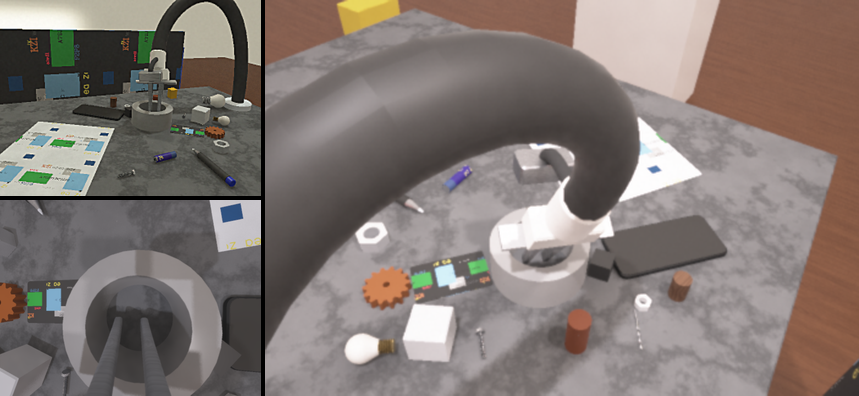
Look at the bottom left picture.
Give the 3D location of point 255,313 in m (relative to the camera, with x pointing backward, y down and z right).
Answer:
(-0.104, 0.015, 0.119)

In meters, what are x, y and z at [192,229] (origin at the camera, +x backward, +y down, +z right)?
(-0.119, -0.075, 0.069)

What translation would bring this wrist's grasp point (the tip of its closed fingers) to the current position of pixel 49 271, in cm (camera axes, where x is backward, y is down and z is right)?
(-3.4, -5.7, -10.4)

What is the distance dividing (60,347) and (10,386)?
47 millimetres

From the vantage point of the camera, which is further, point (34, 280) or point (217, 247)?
point (34, 280)

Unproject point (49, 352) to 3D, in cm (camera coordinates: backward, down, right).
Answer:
(-13.7, 6.9, -10.2)

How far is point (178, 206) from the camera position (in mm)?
121

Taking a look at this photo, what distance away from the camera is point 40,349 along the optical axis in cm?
13.8

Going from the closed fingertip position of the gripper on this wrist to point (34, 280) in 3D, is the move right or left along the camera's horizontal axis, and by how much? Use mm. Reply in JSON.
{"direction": "left", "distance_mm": 127}

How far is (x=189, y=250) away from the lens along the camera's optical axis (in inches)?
4.70

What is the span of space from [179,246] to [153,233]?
0.033 metres

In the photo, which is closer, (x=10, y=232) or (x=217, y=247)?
(x=217, y=247)

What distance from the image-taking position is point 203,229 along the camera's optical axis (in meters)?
0.118

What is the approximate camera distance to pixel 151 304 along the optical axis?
0.404 feet

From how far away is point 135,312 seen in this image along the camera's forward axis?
0.410 feet

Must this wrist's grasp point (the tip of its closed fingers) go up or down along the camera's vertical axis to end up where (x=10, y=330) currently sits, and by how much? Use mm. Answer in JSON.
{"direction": "down", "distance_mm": 20}

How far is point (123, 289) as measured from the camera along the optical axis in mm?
127

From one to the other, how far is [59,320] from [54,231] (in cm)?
11.3

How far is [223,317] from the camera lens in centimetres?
11.3

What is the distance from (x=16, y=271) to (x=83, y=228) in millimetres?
107

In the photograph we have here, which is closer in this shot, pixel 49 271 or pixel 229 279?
pixel 229 279

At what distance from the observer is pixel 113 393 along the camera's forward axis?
7.8 cm

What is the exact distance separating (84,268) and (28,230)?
0.095 m

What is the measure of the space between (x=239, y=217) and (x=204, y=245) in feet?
0.144

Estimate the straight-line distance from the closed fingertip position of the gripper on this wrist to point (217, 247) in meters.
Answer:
0.121
